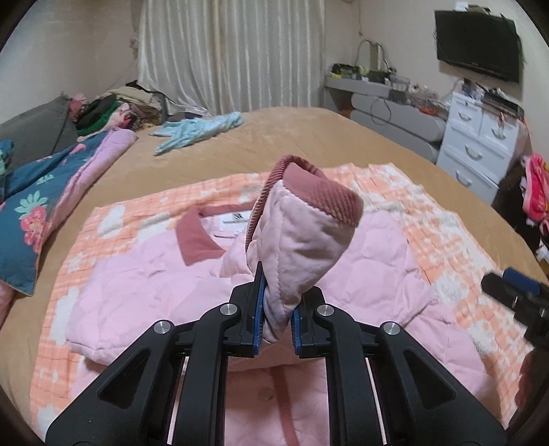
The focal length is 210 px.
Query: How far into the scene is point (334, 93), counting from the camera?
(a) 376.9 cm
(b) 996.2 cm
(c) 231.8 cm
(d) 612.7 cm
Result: (c)
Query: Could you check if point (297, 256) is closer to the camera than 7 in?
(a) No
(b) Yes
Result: (b)
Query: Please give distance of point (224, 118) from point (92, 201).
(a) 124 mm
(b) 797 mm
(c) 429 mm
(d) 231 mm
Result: (b)
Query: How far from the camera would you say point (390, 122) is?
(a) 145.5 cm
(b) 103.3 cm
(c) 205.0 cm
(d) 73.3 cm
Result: (a)
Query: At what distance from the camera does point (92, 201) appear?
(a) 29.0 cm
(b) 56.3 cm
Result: (b)
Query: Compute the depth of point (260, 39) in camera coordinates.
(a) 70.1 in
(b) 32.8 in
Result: (a)
